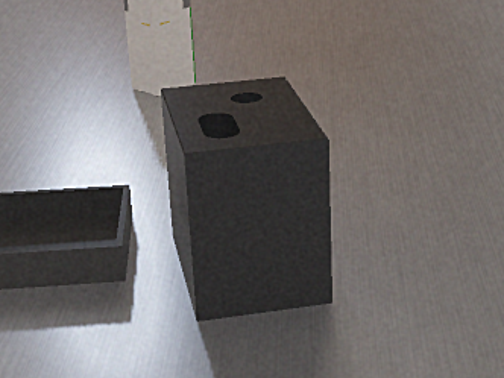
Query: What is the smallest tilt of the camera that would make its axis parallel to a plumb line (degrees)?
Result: about 67°
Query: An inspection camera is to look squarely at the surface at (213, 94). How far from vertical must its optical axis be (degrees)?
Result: about 0°
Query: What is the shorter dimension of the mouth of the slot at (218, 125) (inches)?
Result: about 0.5 in
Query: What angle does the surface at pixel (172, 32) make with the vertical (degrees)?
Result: about 0°
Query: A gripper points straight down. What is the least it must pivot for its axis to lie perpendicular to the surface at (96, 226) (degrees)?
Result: about 0°
